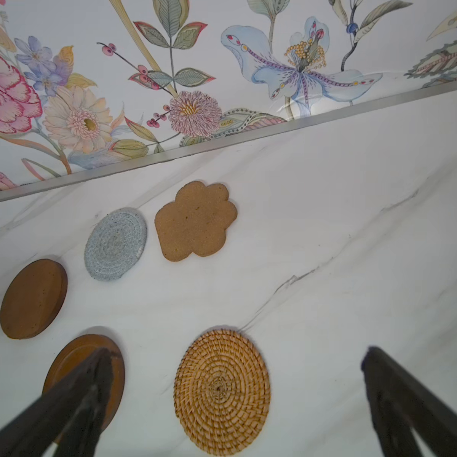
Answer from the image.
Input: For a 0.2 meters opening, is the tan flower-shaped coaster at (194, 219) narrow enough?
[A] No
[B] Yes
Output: B
